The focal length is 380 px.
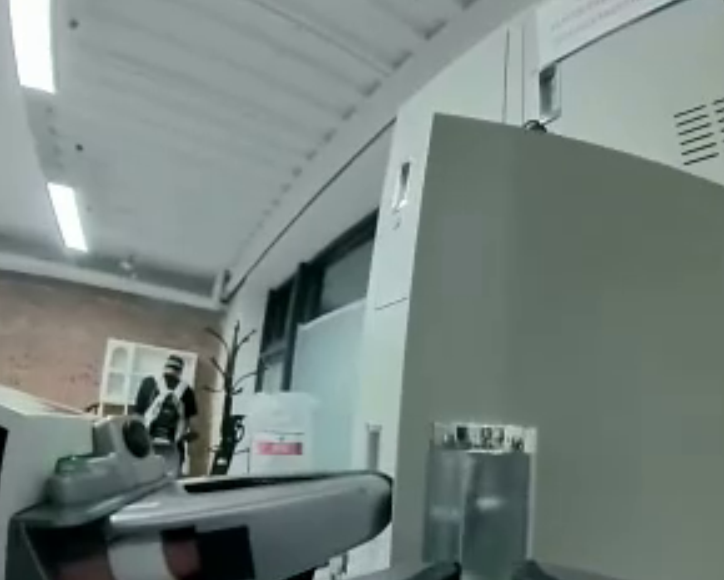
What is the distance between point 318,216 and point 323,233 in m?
0.221

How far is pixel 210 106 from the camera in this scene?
223.6 cm

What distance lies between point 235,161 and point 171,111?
0.556m

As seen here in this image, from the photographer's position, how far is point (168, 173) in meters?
2.887

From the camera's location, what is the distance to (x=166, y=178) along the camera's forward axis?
9.657ft

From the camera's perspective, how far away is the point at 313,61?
6.155ft

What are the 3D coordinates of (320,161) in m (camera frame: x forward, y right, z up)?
(2.504, -0.274, 0.806)

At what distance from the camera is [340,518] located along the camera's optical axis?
0.123 meters

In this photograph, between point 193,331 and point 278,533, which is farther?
point 193,331

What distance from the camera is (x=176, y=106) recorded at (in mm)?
2236

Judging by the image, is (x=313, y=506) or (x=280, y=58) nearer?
(x=313, y=506)

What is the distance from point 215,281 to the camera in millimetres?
4577

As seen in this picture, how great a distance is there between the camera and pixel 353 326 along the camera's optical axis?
7.894ft

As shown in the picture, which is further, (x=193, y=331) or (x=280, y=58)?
(x=193, y=331)

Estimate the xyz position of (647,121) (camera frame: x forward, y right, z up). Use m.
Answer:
(0.277, 0.240, 0.168)

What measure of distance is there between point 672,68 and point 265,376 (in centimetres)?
392.1

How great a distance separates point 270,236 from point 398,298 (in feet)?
9.364
